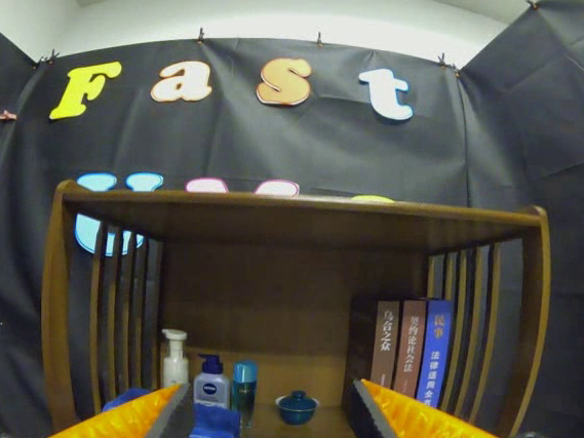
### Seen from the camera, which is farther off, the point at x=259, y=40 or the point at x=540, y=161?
The point at x=259, y=40.

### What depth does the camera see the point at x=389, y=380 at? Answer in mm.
429 millimetres.

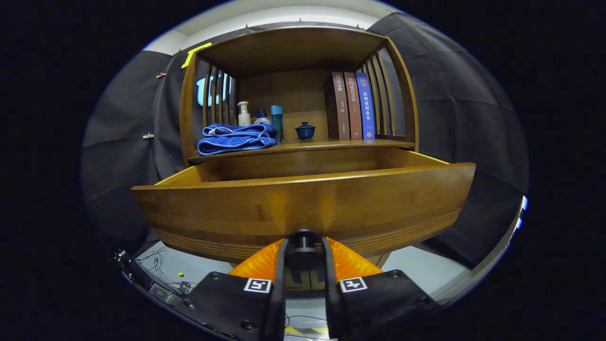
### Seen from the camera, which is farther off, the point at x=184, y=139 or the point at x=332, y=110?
The point at x=332, y=110.

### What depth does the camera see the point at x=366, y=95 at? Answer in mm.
404 millimetres.

